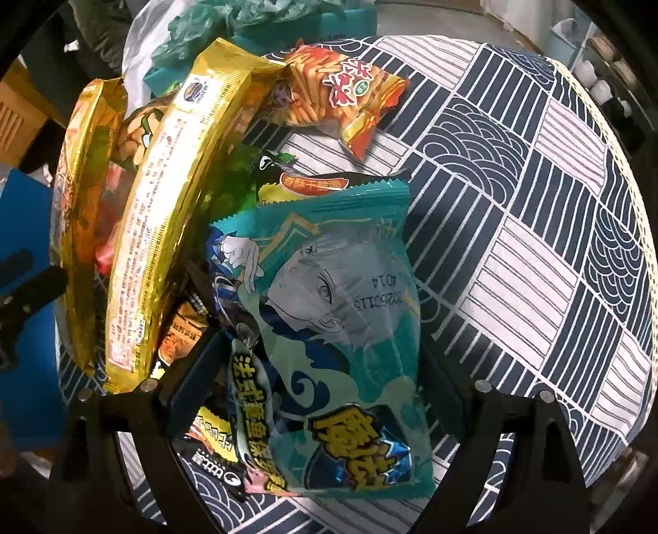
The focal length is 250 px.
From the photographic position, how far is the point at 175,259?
0.102 meters

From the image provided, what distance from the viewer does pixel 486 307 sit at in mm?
114

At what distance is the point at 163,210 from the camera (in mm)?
88

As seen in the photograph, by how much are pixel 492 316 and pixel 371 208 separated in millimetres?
90

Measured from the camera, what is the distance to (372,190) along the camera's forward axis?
99 millimetres

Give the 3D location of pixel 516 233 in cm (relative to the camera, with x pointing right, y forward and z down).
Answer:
(11.9, 11.8, -1.9)

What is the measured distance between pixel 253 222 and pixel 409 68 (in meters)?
0.167

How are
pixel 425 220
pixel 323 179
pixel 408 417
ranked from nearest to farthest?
pixel 408 417
pixel 323 179
pixel 425 220

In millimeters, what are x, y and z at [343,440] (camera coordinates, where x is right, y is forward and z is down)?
(9, 76, 64)

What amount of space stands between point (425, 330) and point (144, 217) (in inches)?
5.63

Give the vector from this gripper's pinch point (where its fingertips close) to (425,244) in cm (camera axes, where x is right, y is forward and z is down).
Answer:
(5.7, 0.0, -4.8)

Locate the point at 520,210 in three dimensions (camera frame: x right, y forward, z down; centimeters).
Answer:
(12.6, 11.9, -3.5)

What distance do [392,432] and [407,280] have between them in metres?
0.059

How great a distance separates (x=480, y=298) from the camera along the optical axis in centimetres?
11.7

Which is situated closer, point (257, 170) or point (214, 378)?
point (214, 378)

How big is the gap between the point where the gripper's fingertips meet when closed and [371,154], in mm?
111

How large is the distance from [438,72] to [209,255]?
205 millimetres

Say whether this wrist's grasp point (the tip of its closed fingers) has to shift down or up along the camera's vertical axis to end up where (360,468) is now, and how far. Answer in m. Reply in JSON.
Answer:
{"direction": "down", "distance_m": 0.038}

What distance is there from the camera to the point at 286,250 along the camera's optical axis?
0.097 meters

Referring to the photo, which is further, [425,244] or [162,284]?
[425,244]

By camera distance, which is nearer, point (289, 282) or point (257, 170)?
point (289, 282)

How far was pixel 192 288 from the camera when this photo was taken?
114mm

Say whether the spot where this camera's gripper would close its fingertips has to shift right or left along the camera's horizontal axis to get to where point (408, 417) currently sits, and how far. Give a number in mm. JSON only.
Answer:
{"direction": "right", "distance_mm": 33}

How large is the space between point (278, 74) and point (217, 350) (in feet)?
0.444

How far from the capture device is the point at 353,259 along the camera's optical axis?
0.302 feet

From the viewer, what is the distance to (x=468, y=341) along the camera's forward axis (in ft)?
0.370

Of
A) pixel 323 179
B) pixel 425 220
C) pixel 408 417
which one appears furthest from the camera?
pixel 425 220
